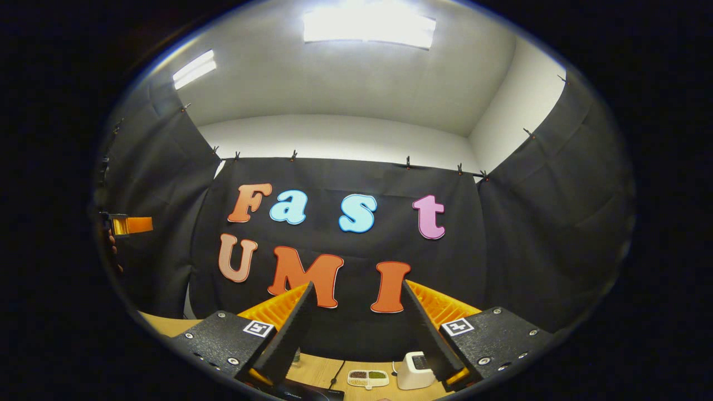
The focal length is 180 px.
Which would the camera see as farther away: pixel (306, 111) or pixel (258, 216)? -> It would be pixel (306, 111).
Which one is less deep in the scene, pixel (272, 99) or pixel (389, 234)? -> Pixel (389, 234), by the look of it.
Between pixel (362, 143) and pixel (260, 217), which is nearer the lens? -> Closer: pixel (260, 217)
